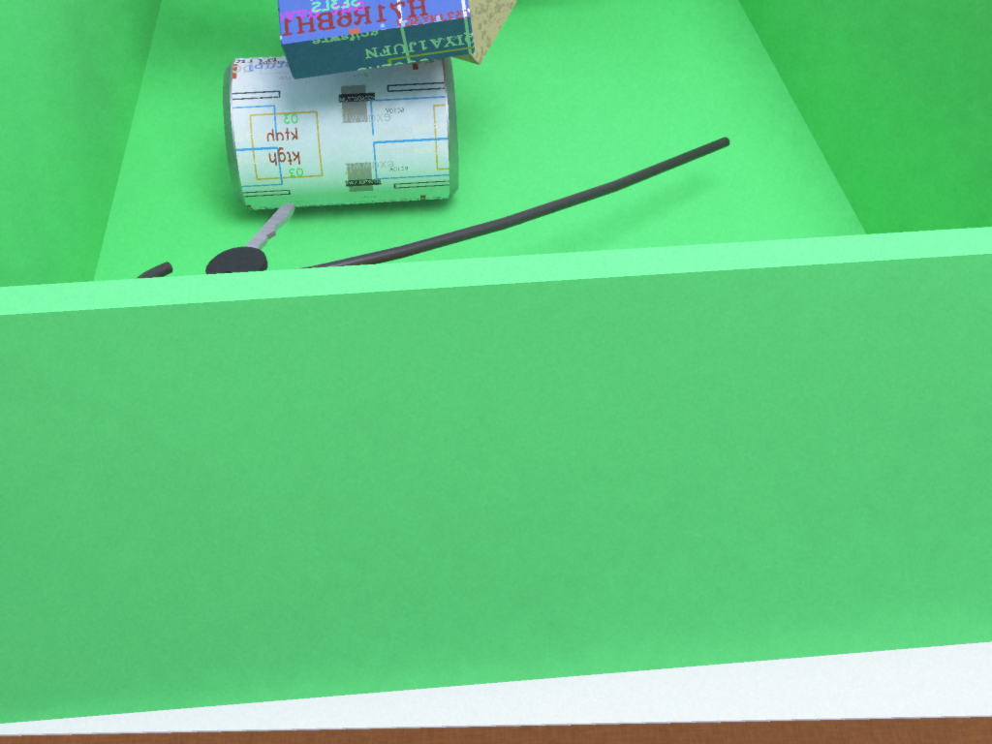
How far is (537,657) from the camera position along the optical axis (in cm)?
42.8

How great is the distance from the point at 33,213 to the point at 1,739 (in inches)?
32.03

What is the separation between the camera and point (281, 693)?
42.7 cm

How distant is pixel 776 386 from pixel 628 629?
0.363 feet

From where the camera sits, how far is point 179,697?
16.68 inches

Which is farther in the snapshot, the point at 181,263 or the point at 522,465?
the point at 181,263

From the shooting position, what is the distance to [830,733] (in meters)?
1.167

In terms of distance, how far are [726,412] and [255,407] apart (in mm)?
131

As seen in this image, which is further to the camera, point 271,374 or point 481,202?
point 481,202

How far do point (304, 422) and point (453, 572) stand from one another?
78 millimetres

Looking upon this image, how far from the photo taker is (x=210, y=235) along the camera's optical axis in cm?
63.3

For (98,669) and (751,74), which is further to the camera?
(751,74)

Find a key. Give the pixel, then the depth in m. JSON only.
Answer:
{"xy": [252, 250], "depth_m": 0.509}

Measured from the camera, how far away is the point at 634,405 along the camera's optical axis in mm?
356

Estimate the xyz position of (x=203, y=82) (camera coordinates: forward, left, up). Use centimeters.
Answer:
(75.2, 17.3, 17.1)

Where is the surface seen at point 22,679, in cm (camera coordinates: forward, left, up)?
(41.0, 15.2, -9.9)

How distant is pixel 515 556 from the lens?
39.3 cm

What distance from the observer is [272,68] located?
60.9 cm
